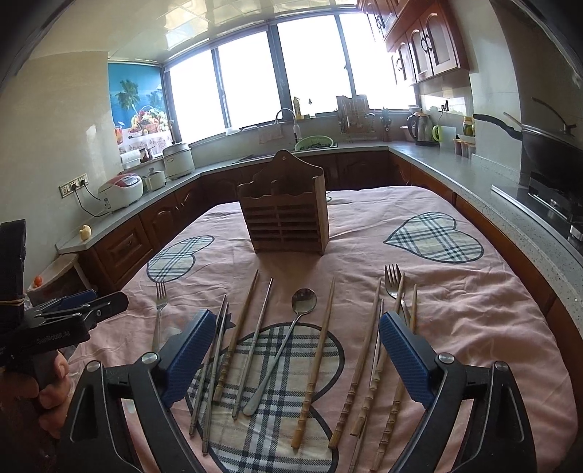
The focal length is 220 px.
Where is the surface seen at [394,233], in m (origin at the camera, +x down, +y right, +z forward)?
(-0.032, 0.198, 0.417)

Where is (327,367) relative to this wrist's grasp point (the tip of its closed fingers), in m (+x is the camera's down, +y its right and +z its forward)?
(0.088, 0.033, 0.083)

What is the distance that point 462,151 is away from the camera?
2.796ft

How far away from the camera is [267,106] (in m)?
1.906

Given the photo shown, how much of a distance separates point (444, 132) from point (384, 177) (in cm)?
54.0

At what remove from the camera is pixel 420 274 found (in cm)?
29.8

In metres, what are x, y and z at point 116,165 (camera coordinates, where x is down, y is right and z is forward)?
(-0.675, -1.439, 1.279)

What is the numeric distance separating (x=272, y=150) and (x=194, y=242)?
1.670 m

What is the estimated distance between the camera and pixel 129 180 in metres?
1.096

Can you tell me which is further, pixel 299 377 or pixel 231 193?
pixel 231 193

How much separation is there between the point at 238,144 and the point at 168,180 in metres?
0.769

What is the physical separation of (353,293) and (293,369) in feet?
0.445

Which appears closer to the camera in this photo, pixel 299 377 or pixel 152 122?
pixel 299 377

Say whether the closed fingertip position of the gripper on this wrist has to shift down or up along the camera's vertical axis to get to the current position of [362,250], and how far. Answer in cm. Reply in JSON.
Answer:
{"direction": "up", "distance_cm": 3.5}

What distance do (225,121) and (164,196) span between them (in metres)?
1.280

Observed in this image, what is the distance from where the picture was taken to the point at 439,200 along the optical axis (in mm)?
516

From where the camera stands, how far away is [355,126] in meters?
1.575

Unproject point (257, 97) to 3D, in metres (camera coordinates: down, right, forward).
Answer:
(-1.542, -0.384, 1.868)

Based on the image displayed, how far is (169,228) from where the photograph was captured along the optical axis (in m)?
1.294

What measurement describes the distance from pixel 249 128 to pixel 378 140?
1.200m

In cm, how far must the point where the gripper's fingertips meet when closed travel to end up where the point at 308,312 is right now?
16.2

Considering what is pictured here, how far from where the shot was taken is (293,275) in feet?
1.180

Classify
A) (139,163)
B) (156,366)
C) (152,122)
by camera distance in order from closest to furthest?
(156,366), (139,163), (152,122)

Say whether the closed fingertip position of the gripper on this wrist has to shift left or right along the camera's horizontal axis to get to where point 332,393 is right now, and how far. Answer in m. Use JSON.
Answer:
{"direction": "right", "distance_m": 0.035}

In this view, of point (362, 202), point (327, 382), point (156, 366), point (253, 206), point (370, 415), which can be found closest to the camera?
point (156, 366)

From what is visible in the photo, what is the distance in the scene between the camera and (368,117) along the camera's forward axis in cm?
151.5

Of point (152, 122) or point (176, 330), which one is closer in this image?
point (176, 330)
